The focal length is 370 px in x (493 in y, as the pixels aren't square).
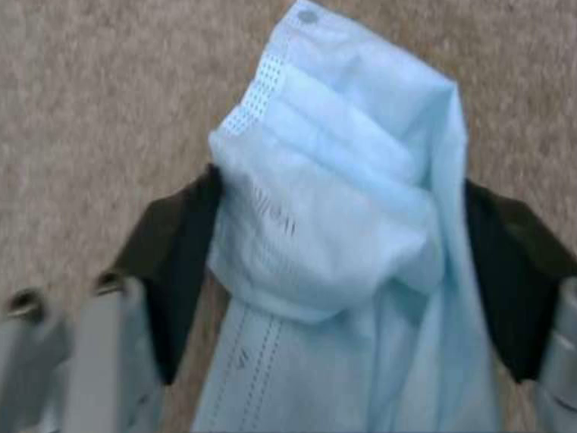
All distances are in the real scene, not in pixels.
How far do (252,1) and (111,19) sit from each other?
0.173 ft

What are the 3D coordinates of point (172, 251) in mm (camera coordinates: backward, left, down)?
(-87, 27, 6)

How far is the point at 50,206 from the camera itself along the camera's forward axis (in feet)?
0.391

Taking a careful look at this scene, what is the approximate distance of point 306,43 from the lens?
0.399ft

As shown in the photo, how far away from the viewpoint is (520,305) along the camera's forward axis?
88mm

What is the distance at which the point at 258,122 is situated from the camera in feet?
0.399

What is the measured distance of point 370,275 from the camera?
10.4 cm

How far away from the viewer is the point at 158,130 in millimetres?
126

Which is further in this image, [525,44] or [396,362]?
[525,44]

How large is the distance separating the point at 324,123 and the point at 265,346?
55 millimetres

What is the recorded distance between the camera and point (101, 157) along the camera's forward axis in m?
0.123

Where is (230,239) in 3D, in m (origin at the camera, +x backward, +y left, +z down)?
(-0.117, 0.018, 0.005)

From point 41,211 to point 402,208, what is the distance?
0.372 ft

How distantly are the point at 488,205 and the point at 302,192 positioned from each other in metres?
0.053

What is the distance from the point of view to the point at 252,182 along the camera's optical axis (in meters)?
0.115

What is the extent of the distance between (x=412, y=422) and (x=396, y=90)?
7.4 cm

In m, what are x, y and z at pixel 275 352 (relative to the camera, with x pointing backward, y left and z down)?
(-0.110, 0.004, 0.030)

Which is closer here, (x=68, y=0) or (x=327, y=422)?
(x=327, y=422)

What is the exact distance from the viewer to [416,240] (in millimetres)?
105

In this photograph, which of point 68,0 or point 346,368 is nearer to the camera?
point 346,368

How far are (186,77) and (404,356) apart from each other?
0.101 metres
